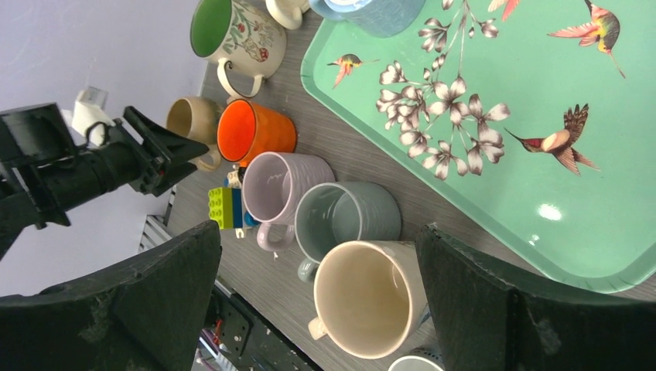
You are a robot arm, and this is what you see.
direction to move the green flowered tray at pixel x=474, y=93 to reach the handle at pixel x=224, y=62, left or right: left
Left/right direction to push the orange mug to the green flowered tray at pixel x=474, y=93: right.
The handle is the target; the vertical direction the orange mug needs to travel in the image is up.
